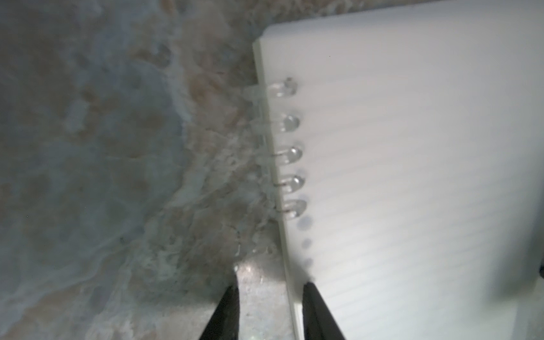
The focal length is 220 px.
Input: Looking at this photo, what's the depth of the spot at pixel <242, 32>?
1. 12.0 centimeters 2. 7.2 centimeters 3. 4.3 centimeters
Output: 2
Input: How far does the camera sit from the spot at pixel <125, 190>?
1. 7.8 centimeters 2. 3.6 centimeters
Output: 1
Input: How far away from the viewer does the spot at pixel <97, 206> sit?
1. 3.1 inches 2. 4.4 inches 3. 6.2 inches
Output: 1
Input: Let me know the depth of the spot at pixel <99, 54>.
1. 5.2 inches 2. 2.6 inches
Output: 2
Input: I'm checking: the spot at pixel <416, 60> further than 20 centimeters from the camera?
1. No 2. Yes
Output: 1
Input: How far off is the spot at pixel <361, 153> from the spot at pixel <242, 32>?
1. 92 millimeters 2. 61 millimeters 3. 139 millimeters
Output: 2
